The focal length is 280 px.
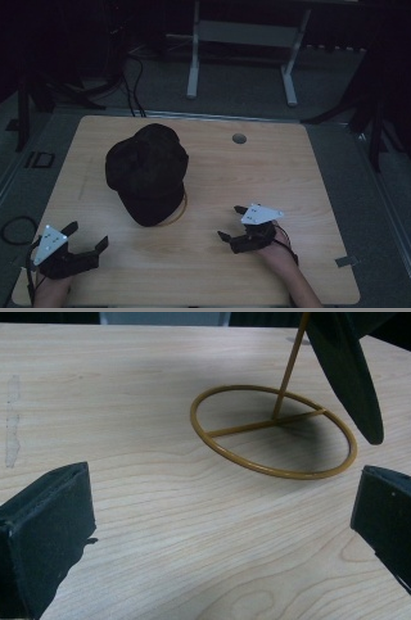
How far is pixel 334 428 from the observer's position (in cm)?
29.0

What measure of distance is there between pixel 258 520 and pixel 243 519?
10 mm

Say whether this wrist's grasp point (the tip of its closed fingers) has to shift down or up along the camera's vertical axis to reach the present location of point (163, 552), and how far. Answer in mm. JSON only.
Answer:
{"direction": "down", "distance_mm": 40}

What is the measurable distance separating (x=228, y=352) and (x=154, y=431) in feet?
0.84

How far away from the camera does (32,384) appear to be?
0.27 m

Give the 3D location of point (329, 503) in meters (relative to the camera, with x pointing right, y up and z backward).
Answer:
(0.088, -0.027, -0.201)

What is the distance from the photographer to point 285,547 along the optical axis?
167 mm

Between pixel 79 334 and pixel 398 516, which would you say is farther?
pixel 79 334

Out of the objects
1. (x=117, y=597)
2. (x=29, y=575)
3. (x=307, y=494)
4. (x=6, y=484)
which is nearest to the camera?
(x=29, y=575)

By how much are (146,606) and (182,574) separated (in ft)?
0.08

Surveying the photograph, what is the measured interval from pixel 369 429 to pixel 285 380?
108mm

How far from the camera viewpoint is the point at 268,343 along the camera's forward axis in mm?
502

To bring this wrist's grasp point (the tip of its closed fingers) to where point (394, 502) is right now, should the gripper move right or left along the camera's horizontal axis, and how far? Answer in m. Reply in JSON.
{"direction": "right", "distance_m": 0.044}

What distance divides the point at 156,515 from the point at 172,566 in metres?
0.04

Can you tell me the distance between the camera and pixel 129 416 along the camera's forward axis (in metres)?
0.25

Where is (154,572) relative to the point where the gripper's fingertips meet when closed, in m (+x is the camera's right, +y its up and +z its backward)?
(-0.032, -0.047, -0.029)

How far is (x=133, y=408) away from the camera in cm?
26.3

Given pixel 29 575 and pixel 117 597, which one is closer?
pixel 29 575

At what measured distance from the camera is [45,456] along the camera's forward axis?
19.7 centimetres

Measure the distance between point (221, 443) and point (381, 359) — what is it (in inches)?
17.85

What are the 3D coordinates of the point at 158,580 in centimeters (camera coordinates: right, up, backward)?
(-2.4, -5.8, -14.0)

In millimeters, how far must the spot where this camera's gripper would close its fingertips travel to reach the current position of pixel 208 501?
75

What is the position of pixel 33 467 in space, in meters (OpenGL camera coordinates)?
(-0.118, -0.001, -0.187)

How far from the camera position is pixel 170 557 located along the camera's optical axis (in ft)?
0.49

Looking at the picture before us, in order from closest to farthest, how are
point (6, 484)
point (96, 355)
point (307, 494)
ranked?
1. point (6, 484)
2. point (307, 494)
3. point (96, 355)

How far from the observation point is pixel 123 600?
0.427 ft

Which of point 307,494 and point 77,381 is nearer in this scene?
point 307,494
